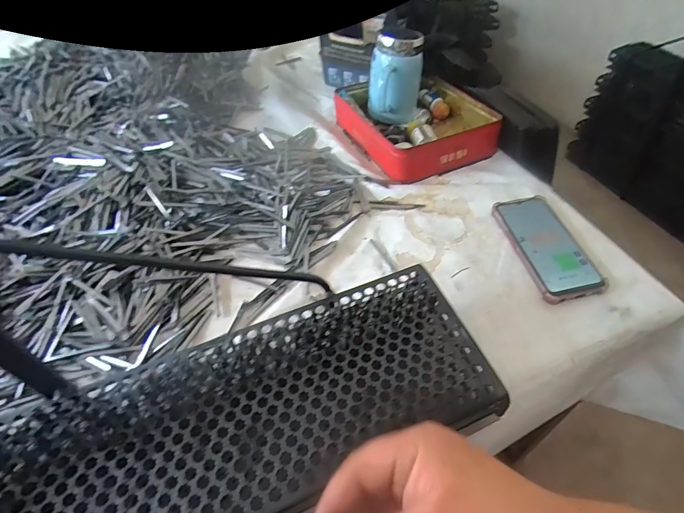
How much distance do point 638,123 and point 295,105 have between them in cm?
115.5

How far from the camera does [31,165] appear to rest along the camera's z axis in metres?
0.61

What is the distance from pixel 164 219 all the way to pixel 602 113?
1.45 m

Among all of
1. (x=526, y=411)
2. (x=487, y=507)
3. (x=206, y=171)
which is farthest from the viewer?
(x=206, y=171)

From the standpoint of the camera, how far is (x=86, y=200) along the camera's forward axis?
551 mm

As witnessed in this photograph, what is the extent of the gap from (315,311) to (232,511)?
0.15 meters

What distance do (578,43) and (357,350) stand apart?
64.88 inches

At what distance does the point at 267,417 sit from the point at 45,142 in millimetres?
658

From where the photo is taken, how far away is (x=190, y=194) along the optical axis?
1.833 ft

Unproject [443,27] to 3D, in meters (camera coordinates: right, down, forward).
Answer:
(0.448, -0.991, 1.678)

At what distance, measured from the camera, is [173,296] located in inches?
17.54

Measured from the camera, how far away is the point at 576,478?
798 mm

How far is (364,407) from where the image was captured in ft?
0.95

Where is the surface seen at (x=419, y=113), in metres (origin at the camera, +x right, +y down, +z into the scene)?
(0.144, -0.260, 0.711)

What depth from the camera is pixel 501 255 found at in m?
0.48

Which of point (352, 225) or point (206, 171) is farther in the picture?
point (206, 171)

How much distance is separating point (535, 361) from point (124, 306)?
429 mm

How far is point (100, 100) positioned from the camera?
2.521ft

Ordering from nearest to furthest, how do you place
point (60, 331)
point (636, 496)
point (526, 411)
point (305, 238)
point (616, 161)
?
point (526, 411) < point (60, 331) < point (305, 238) < point (636, 496) < point (616, 161)

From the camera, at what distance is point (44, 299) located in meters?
0.45

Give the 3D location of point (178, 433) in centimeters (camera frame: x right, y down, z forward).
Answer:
(-11.3, 12.5, 29.5)

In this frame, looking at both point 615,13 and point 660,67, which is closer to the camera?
point 660,67

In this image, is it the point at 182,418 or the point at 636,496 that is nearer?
the point at 182,418
